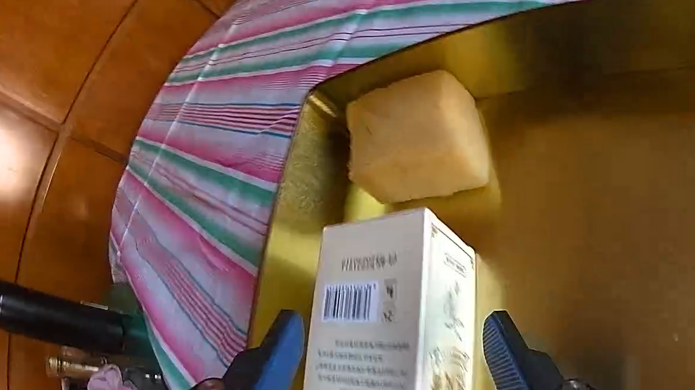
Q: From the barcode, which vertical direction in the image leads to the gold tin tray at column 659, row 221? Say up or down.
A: up
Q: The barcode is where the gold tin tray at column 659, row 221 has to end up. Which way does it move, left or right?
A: left
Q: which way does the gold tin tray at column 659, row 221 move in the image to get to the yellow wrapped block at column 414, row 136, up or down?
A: up
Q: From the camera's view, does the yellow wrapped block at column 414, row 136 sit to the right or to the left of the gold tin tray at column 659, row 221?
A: left
